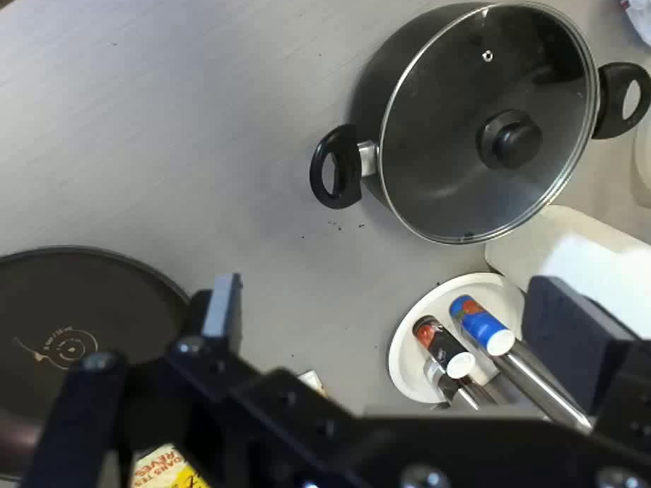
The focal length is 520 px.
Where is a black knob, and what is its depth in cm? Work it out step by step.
Position in the image: (510, 139)
Opposite edges: (478, 139), (542, 139)
Size in pixels = 542 − 478 = 64 px
Real size ≈ 5.9 cm
Depth = focal length × real size ÷ size in pixels = 520 × 5.9 ÷ 64 = 47.9 cm
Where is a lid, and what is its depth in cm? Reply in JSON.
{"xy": [488, 119], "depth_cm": 51.0}
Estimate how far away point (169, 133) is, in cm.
54.0
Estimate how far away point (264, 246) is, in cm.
62.9
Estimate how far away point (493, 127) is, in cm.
49.8
